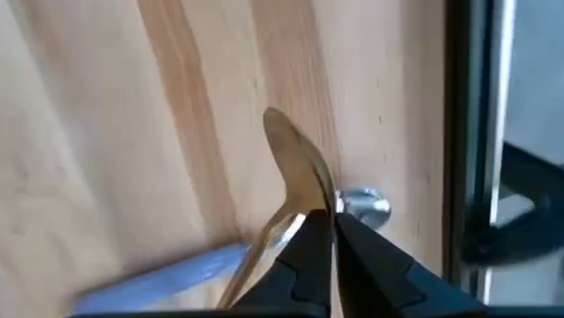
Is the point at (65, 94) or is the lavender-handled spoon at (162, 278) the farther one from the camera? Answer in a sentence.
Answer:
The lavender-handled spoon at (162, 278) is further away.
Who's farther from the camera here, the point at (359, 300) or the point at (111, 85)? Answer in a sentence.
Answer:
The point at (111, 85) is more distant.
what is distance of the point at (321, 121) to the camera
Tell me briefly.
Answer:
Looks like 20.0 centimetres.
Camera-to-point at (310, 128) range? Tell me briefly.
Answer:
About 20.0 centimetres.
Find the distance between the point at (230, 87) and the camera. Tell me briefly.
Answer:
Close to 18.1 centimetres.
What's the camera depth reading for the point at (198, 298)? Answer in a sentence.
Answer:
I'd say 21.6 centimetres.
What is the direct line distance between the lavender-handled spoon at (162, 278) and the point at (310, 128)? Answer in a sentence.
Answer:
My estimate is 10.6 centimetres.
